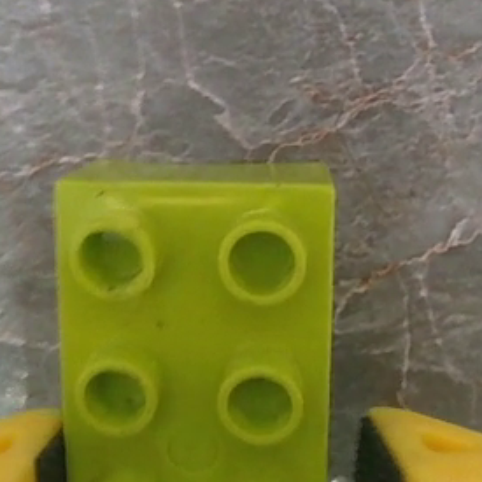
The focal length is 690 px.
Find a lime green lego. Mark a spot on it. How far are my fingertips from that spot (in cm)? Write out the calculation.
Where the fingertips would meet: pixel (218, 439), depth ≈ 9.3 cm
Lime green lego: pixel (195, 270), depth ≈ 7.6 cm
Forward = object depth - fingertip depth = 7.6 - 9.3 = -1.7 cm
Right of the fingertips ≈ -0.3 cm
Down from the fingertips ≈ -2.5 cm
Total distance = √(forward² + right² + down²) = √((-1.7)² + (-0.3)² + (-2.5)²) = 3.0 cm
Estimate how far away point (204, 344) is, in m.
0.078
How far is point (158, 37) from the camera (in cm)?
9.2
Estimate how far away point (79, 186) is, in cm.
7.7
